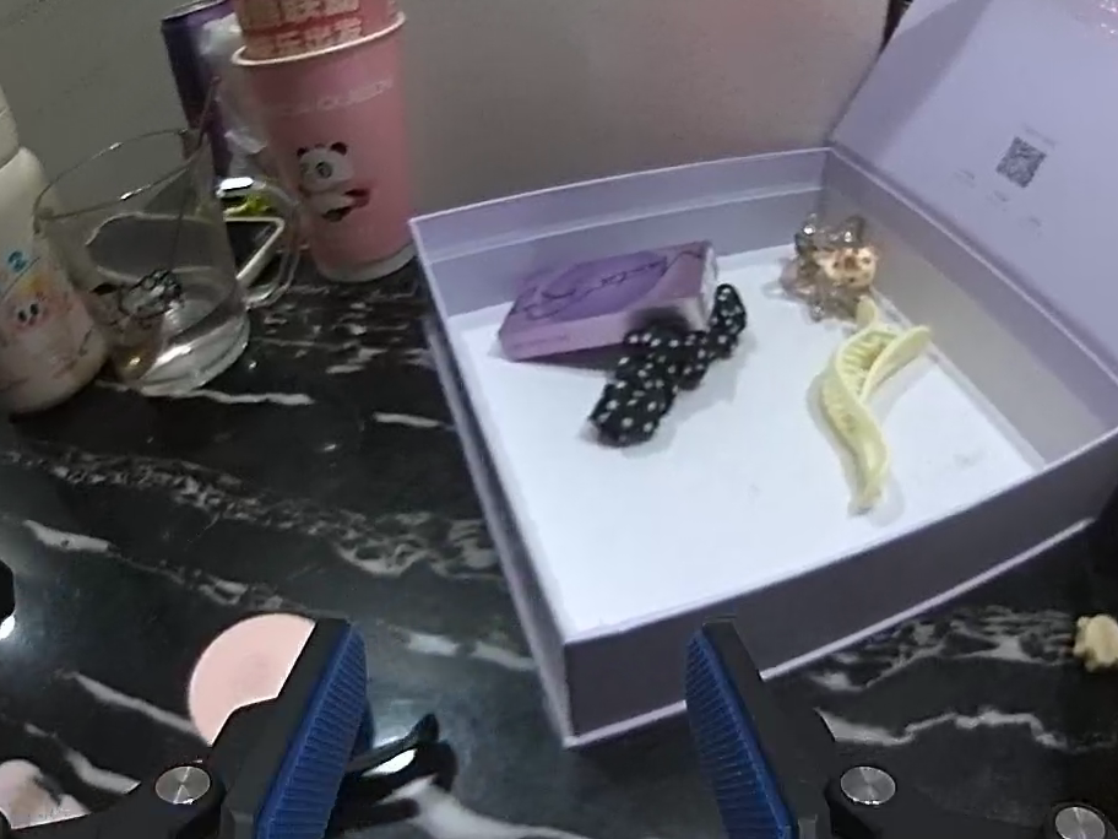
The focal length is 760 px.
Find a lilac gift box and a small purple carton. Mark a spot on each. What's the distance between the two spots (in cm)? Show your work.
Lilac gift box: pixel (1075, 149), depth ~ 22.8 cm
Small purple carton: pixel (598, 303), depth ~ 30.7 cm
Offset in the image plane ~ 20.0 cm
Depth offset = 30.7 - 22.8 = 7.9 cm
Straight-line distance = sqrt(offset in the image plane**2 + depth offset**2) = sqrt(20.0**2 + 7.9**2) = 21.5 cm
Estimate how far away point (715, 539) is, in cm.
25.2
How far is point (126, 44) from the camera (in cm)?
63.7
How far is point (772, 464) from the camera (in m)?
0.27
